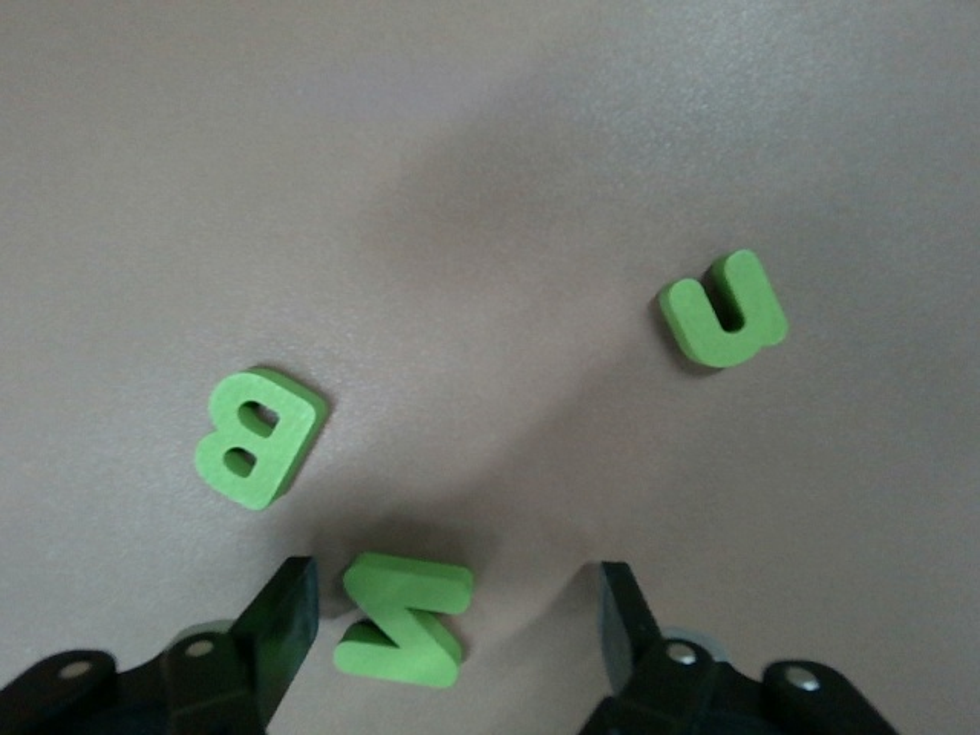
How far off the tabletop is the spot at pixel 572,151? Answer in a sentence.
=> It's 0.0 centimeters up.
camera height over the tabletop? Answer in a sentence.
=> It's 14.8 centimeters up.
